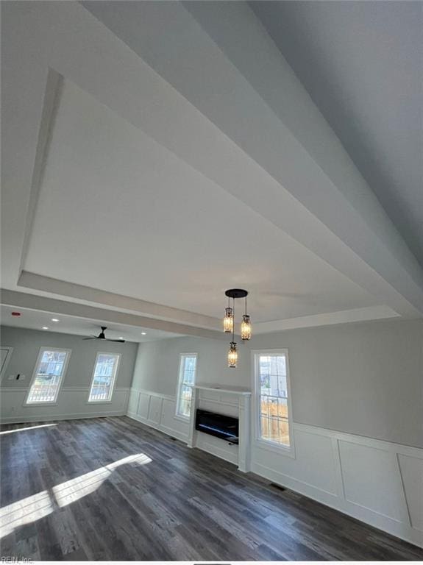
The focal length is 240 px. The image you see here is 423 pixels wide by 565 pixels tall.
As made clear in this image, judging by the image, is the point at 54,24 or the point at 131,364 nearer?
the point at 54,24

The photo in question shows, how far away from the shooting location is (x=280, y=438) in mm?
4281

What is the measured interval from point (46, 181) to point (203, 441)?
5826 mm

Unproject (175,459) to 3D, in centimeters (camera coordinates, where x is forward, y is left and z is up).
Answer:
(482, 71, -348)

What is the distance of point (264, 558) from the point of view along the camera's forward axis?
7.80 ft

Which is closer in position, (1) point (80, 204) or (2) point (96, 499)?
(1) point (80, 204)

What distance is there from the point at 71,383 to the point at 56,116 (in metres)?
8.57

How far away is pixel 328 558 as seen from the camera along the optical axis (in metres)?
2.44

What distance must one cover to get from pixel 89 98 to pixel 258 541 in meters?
3.99

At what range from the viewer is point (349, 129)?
1101mm

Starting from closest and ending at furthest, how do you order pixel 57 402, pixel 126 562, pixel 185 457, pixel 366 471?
pixel 126 562, pixel 366 471, pixel 185 457, pixel 57 402

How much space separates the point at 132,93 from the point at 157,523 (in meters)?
3.99

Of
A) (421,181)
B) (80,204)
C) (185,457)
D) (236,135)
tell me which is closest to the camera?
(236,135)

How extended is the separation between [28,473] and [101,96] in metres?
5.52

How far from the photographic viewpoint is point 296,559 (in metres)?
2.40

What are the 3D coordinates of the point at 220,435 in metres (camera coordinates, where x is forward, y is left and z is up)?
(4.99, -0.18, -3.11)

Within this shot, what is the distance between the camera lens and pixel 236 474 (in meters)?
4.30

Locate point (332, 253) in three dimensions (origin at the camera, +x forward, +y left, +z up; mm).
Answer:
(1612, -799, 191)

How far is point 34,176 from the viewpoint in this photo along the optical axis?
4.39 feet

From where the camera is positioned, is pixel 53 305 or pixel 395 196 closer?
pixel 395 196

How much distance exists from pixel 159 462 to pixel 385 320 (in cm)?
460

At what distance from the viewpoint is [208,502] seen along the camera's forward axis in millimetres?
3318

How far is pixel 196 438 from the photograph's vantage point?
5.60m
